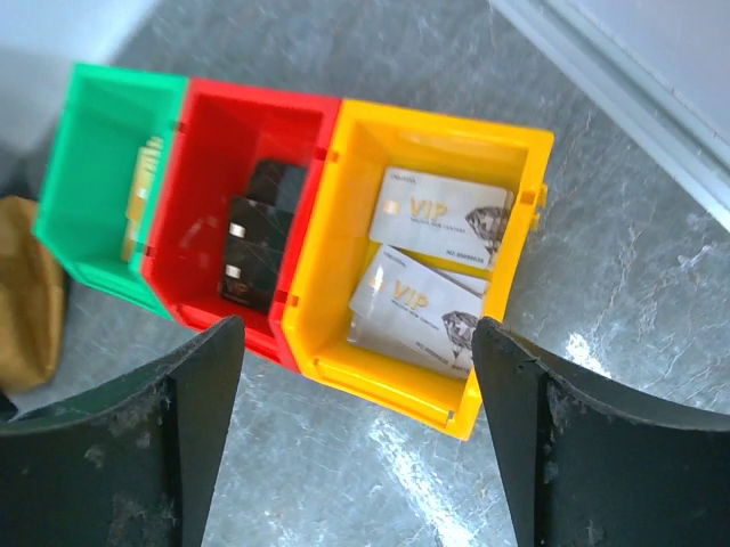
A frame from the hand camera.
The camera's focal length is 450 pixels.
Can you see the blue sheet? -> no
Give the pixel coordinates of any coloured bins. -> <439, 128>
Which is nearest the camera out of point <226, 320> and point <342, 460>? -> Point <226, 320> is closer.
